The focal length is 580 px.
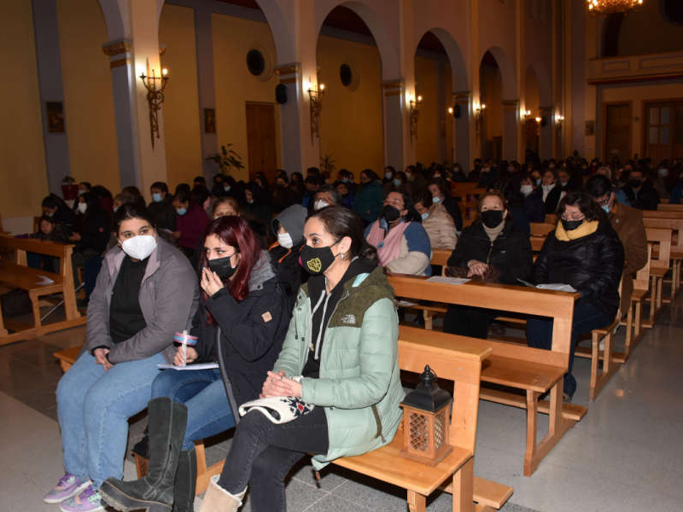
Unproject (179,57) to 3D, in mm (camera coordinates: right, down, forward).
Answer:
(-3703, -4547, 13289)

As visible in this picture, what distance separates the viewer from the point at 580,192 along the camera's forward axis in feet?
13.5

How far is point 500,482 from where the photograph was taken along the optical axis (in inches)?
117

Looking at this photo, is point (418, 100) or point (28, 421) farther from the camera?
point (418, 100)

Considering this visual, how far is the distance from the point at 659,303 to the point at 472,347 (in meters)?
4.39

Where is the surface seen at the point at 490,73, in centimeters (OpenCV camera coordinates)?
(632, -773, 2438)

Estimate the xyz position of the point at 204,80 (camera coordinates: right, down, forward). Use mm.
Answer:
(-3257, -4173, 13790)

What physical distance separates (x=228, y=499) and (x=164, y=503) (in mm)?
374

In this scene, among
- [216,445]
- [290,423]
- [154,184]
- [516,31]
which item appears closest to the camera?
[290,423]

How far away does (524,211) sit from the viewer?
18.5 ft

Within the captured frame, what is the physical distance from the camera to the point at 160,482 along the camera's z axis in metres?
2.40

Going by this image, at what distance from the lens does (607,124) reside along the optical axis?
901 inches

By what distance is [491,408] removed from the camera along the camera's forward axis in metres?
3.84

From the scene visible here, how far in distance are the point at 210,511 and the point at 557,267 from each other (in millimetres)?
3039

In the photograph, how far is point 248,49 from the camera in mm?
14830

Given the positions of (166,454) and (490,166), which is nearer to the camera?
(166,454)

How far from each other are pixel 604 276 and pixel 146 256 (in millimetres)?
2962

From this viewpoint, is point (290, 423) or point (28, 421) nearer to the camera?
point (290, 423)

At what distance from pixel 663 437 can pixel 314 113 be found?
9.30m

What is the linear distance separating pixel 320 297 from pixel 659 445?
7.23 feet

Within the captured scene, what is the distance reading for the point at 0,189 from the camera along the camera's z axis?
10.9 metres

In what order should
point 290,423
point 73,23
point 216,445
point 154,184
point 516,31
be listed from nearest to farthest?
1. point 290,423
2. point 216,445
3. point 154,184
4. point 73,23
5. point 516,31

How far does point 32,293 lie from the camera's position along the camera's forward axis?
5707mm
